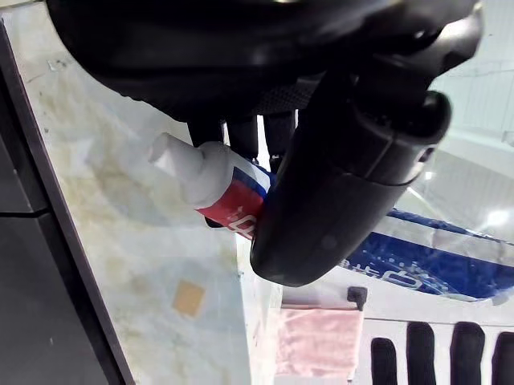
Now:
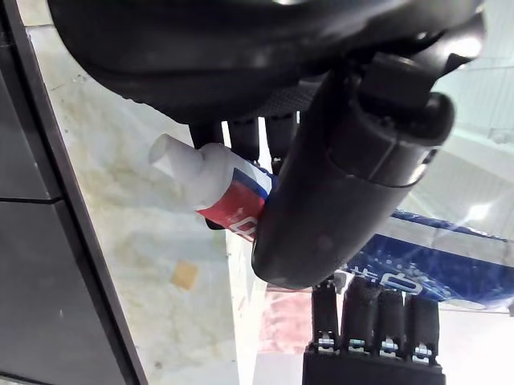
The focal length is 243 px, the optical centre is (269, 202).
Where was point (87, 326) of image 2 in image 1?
[80, 357]
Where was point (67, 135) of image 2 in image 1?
[48, 135]
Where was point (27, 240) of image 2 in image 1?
[11, 260]
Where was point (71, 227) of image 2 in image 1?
[58, 244]
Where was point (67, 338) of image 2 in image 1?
[60, 371]
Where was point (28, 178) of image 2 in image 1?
[8, 188]
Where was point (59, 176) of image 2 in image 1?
[41, 184]
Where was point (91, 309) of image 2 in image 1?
[84, 338]
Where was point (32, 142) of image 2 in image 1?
[10, 146]
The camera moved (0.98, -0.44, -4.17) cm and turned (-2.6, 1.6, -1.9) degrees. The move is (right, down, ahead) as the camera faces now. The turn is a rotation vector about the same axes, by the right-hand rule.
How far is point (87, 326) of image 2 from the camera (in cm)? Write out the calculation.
In image 1: (80, 357)
Lens distortion: small
Without the rotation = (80, 357) rotated by (2.6, -1.6, 1.9) degrees = (69, 339)
Shift in x = 69 − 87 = -18 px
Pixels from centre = 69 − 269 = -200 px
Depth = (focal length × move right − pixels from centre × move ahead) / shift = (243 × 0.98 − (-200) × (-4.17)) / (-18) = (238.14 − 834) / (-18) = -595.86 / (-18) = 33.1 cm
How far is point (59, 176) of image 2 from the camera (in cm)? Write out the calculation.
In image 1: (41, 184)
Lens distortion: small
Without the rotation = (41, 184) rotated by (2.6, -1.6, 1.9) degrees = (28, 164)
Shift in x = 28 − 59 = -31 px
Pixels from centre = 28 − 269 = -241 px
Depth = (focal length × move right − pixels from centre × move ahead) / shift = (243 × 0.98 − (-241) × (-4.17)) / (-31) = (238.14 − 1004.97) / (-31) = -766.83 / (-31) = 24.7 cm
